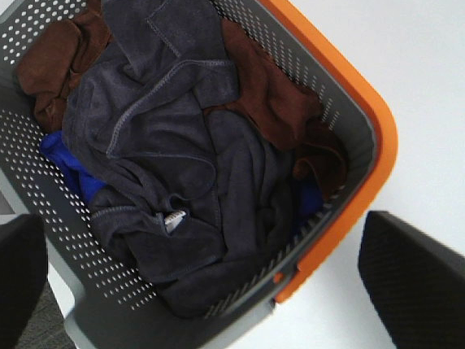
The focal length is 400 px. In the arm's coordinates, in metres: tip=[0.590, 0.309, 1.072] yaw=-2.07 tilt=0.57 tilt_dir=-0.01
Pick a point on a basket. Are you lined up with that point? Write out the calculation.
Basket: pixel (119, 312)
Where the gripper would land: (277, 207)
Offset right in the picture: about -0.120 m
Offset up in the picture: about -0.083 m
Picture right, in the arm's axes = (cos(yaw), sin(yaw)) = (cos(-2.07), sin(-2.07)) = (-0.479, -0.878)
Picture up, in the arm's axes = (-sin(yaw), cos(yaw)) = (0.878, -0.479)
Move = offset right * picture right + offset up * picture up = -0.120 * (-0.479, -0.878) + (-0.083) * (0.878, -0.479) = (-0.015, 0.145) m
Target = tip + move = (0.590, 0.309) + (-0.015, 0.145) = (0.575, 0.454) m
Distance to move = sqrt((-0.015)^2 + 0.145^2) = 0.146 m
Lined up (within 0.02 m)? 0.146 >= 0.02, so no
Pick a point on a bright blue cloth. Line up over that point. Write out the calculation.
Bright blue cloth: pixel (79, 180)
Where the gripper would land: (277, 207)
Offset right in the picture: about -0.216 m
Offset up in the picture: about 0.022 m
Picture right, in the arm's axes = (cos(yaw), sin(yaw)) = (cos(-2.07), sin(-2.07)) = (-0.479, -0.878)
Picture up, in the arm's axes = (-sin(yaw), cos(yaw)) = (0.878, -0.479)
Move = offset right * picture right + offset up * picture up = -0.216 * (-0.479, -0.878) + 0.022 * (0.878, -0.479) = (0.123, 0.179) m
Target = tip + move = (0.590, 0.309) + (0.123, 0.179) = (0.713, 0.488) m
Distance to move = sqrt(0.123^2 + 0.179^2) = 0.217 m
Lined up before moving (within 0.02 m)? 0.217 >= 0.02, so no
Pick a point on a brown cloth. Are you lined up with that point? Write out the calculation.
Brown cloth: pixel (50, 70)
Where the gripper would land: (277, 207)
Offset right in the picture: about -0.254 m
Offset up in the picture: about 0.146 m
Picture right, in the arm's axes = (cos(yaw), sin(yaw)) = (cos(-2.07), sin(-2.07)) = (-0.479, -0.878)
Picture up, in the arm's axes = (-sin(yaw), cos(yaw)) = (0.878, -0.479)
Move = offset right * picture right + offset up * picture up = -0.254 * (-0.479, -0.878) + 0.146 * (0.878, -0.479) = (0.250, 0.153) m
Target = tip + move = (0.590, 0.309) + (0.250, 0.153) = (0.840, 0.462) m
Distance to move = sqrt(0.250^2 + 0.153^2) = 0.293 m
Lined up (within 0.02 m)? 0.293 >= 0.02, so no
